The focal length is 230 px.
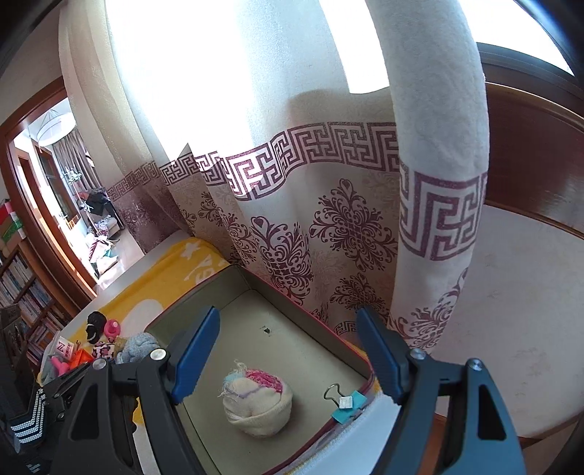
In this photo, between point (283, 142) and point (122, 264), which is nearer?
point (283, 142)

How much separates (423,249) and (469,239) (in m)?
0.035

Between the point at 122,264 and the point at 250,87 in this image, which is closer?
the point at 250,87

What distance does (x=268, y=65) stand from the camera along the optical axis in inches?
7.20

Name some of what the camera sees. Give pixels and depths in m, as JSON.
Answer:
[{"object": "teal binder clip", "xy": [347, 402], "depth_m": 0.121}]

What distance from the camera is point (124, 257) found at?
2563 mm

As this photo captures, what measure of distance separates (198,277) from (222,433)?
0.305 m

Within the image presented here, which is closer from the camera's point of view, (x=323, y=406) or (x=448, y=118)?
(x=448, y=118)

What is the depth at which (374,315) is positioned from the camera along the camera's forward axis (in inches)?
3.89

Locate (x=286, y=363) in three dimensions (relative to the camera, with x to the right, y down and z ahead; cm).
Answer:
(-0.1, 12.5, 22.3)

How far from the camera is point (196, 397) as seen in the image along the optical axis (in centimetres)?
21.0

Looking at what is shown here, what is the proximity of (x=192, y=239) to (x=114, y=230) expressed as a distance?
4.097m

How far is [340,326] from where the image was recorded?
459mm

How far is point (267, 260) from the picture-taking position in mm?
274

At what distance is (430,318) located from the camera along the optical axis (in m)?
0.147

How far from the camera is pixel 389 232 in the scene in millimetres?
237

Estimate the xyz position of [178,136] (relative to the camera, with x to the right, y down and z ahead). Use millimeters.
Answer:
(-223, -231, 376)

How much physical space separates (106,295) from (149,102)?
560 mm
